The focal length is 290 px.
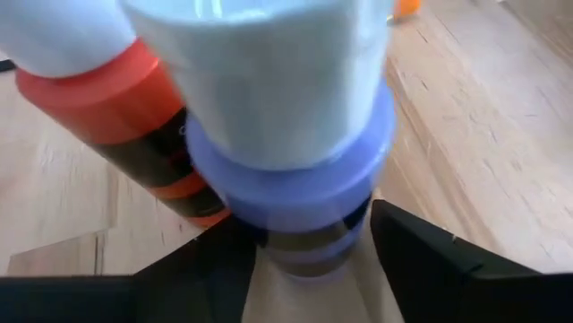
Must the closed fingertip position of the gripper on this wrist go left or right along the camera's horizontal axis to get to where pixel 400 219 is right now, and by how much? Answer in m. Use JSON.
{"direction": "right", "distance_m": 0.022}

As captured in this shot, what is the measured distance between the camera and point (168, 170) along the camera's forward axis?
7.3 cm

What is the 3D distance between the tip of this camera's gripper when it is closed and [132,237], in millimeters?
75

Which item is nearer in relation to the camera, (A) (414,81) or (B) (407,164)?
(B) (407,164)

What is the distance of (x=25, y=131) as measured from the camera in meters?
0.149

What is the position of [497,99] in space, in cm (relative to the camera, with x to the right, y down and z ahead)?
(9.2, -2.8, 12.9)

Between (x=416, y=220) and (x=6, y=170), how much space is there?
18.2 cm

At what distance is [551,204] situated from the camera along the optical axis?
0.341ft

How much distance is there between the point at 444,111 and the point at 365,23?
0.111m

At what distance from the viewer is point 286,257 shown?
3.20 inches

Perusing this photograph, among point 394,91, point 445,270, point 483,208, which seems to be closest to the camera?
point 445,270

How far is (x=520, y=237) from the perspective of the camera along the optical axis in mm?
100

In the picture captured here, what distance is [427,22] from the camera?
0.515 ft

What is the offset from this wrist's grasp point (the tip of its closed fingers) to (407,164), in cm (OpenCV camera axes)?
(3.6, -1.7, 0.8)

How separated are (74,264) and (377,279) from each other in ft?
0.375

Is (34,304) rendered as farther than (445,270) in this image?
No

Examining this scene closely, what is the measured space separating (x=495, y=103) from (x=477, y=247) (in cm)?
8.8

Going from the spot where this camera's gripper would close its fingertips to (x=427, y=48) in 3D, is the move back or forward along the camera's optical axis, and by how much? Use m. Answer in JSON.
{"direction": "forward", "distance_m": 0.039}

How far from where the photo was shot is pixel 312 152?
49 mm

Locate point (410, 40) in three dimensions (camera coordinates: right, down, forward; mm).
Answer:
(62, -64, 152)

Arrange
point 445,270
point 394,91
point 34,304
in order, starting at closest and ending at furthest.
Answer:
point 34,304
point 445,270
point 394,91

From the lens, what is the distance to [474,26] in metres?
0.152

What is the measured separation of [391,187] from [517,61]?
93 millimetres

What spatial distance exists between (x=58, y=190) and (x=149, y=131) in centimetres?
10.3

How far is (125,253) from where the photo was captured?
0.366 ft

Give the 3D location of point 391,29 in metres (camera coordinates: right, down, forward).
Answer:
(0.054, -0.072, 0.157)

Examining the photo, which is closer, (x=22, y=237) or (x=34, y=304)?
(x=34, y=304)
